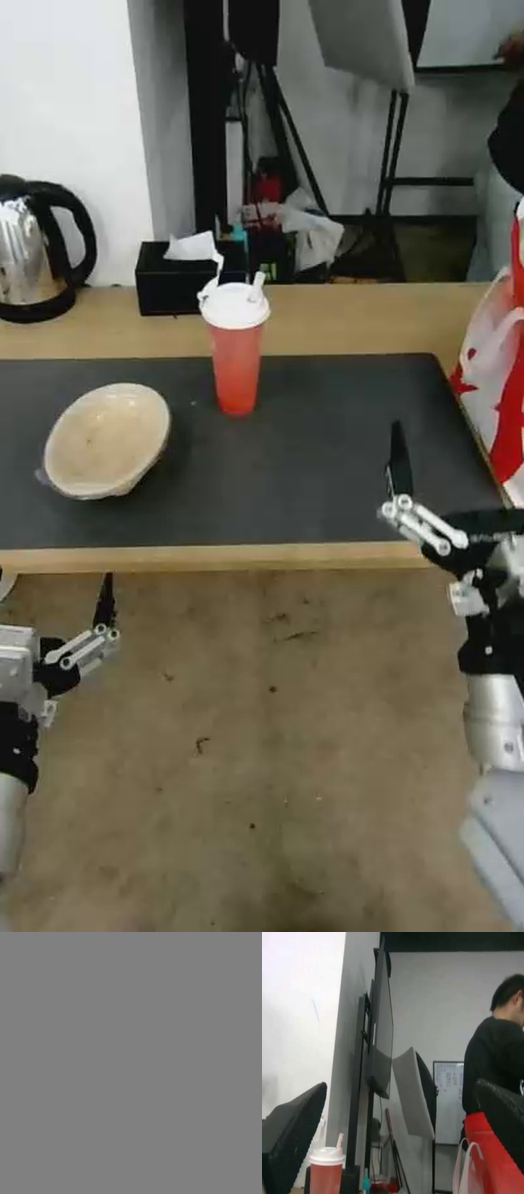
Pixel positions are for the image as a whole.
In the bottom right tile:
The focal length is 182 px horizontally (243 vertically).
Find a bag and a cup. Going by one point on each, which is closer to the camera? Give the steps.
Bag: pixel (493, 1156), depth ≈ 29.7 cm
Cup: pixel (325, 1176), depth ≈ 43.0 cm
Comparison: 29.7 < 43.0
Closer to the camera: bag
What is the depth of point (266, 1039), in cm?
96.4
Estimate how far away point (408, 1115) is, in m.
2.031
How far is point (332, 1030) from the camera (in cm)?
94.5
